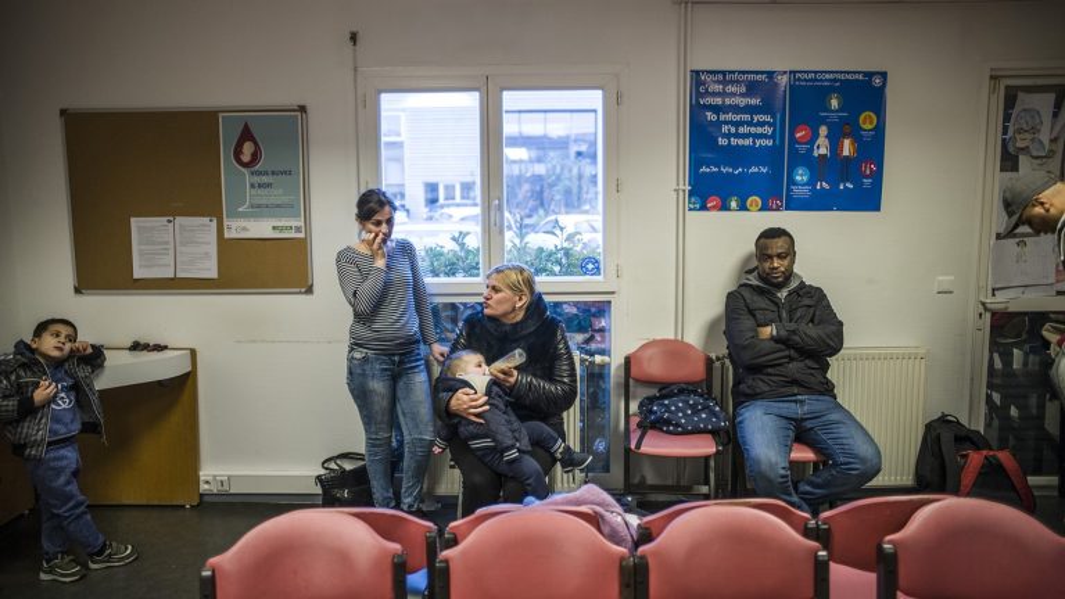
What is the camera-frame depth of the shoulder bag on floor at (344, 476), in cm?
333.0
